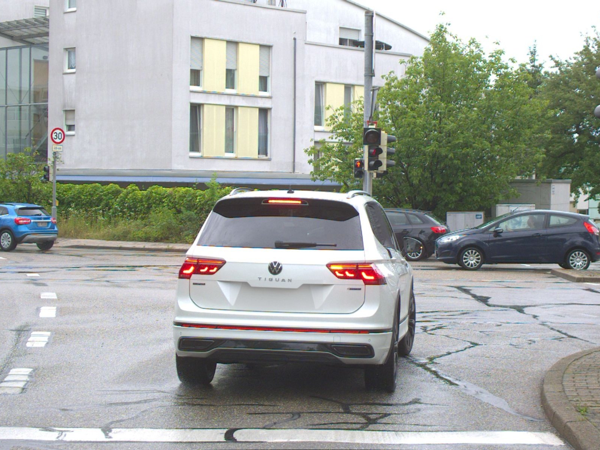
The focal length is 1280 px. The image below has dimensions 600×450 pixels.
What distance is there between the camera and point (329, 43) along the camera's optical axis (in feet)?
195

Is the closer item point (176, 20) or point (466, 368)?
point (466, 368)

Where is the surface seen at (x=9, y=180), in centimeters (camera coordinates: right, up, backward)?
(-1118, 170, -4953)

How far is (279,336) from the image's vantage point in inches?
374

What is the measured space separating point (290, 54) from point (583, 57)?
15164 millimetres

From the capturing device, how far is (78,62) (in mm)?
58677

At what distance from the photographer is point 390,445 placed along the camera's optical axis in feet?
27.9

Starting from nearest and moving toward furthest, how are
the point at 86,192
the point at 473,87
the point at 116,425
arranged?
the point at 116,425, the point at 473,87, the point at 86,192

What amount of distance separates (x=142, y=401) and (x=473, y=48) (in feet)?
114

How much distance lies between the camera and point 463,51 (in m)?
40.0

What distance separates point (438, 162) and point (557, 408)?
29.4 m

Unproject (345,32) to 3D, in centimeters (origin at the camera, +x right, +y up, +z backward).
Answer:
(226, 951, -6372)

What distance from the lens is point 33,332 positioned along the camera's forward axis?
14735mm

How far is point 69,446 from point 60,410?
1404 millimetres

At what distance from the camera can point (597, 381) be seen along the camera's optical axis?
36.0 ft

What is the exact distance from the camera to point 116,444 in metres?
8.15

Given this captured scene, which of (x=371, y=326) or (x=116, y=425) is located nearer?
(x=116, y=425)

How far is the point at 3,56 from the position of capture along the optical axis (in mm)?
64286

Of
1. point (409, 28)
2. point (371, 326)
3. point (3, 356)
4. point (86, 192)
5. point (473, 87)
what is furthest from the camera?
point (409, 28)

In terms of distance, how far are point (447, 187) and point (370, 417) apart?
102ft

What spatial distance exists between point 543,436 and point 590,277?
59.8 ft

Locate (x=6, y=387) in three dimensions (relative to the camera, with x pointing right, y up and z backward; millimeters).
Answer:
(-2398, -1321, -10504)
